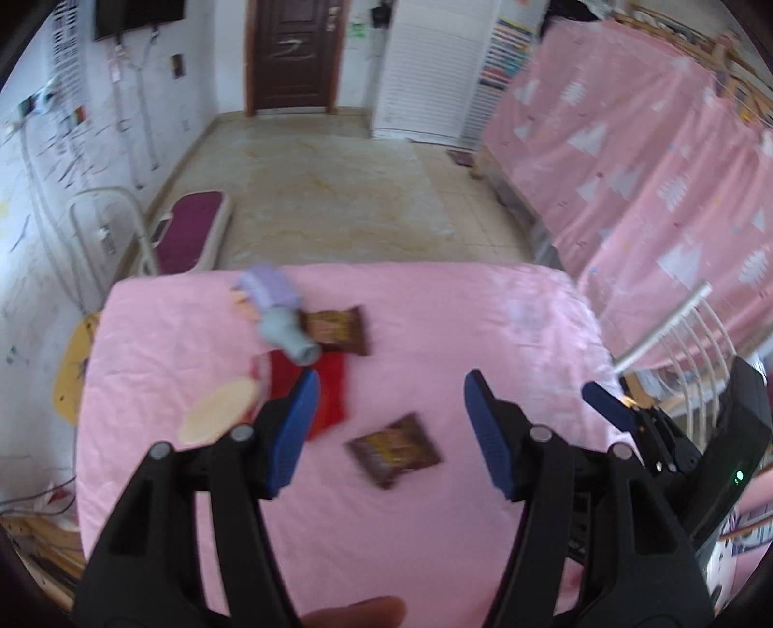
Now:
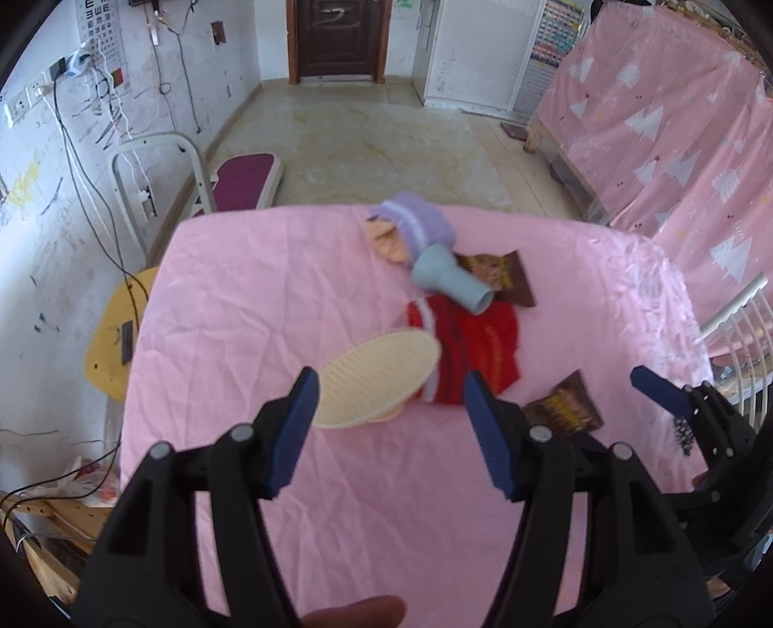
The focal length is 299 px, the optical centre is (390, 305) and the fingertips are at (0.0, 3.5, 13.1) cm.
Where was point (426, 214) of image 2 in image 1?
[272, 282]
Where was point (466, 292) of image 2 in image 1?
[291, 349]
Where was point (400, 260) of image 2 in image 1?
[256, 320]
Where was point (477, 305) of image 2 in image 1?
[301, 358]
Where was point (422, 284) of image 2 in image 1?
[267, 341]
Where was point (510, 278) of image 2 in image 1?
[347, 331]
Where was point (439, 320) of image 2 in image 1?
[272, 370]
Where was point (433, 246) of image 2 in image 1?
[275, 309]
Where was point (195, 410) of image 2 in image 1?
[121, 431]
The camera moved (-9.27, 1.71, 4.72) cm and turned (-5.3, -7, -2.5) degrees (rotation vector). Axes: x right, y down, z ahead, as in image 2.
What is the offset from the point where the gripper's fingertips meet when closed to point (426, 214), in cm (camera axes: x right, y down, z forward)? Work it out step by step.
In image 1: (272, 282)
Lens distortion: too large to triangulate
Estimated depth: about 19.6 cm
Right of the camera: about 2.5 cm
Down from the camera: about -6.2 cm
From the fingertips = (right, down, depth) - fingertips = (2.5, -6.2, 19.6) - (0.0, 3.5, 13.1) = (2.5, -9.7, 6.5) cm
Would the fingertips close on that exact spot? no
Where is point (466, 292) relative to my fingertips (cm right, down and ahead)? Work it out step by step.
In image 1: (291, 349)
Lens distortion: small
Without the rotation = (291, 349) rotated by (5.3, 7, 2.5) degrees = (330, 317)
Disparity in x = 330 - 466 = -136 px
Pixels from centre = 330 - 390 = -60 px
Depth = (focal length * move right - pixels from centre * move ahead) / disparity = (299 * (-9.27) - (-60) * 4.72) / (-136) = (-2771.73 - (-283.2)) / (-136) = -2488.53 / (-136) = 18.3 cm
Right of the camera = (x - centre x) * depth / focal length = (466 - 390) * 18.3 / 299 = 4.7 cm
Down from the camera = (y - centre y) * depth / focal length = (292 - 305) * 18.3 / 299 = -0.8 cm
From the fingertips = (right, down, depth) - fingertips = (4.7, -0.8, 18.3) - (0.0, 3.5, 13.1) = (4.7, -4.3, 5.2) cm
Would the fingertips close on that exact spot? no
